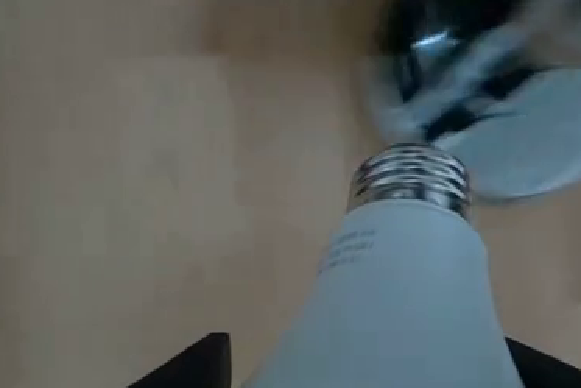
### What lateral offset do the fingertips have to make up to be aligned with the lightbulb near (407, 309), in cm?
Right 0.4 centimeters.

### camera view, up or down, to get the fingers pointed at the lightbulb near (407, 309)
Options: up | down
up

